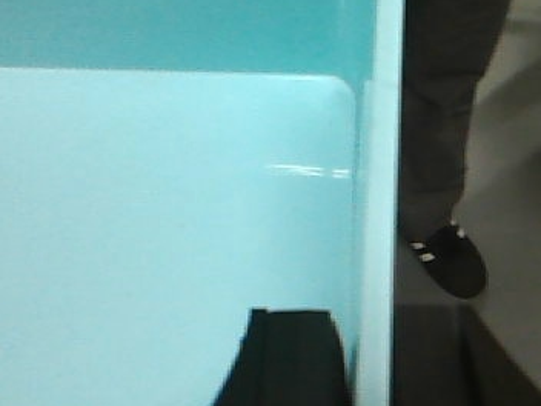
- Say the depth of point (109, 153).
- 24.5 cm
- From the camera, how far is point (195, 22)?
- 25.6 cm
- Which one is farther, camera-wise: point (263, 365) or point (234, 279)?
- point (234, 279)
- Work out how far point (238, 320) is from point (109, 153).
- 6.6 cm
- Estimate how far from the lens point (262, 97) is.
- 25.7 cm
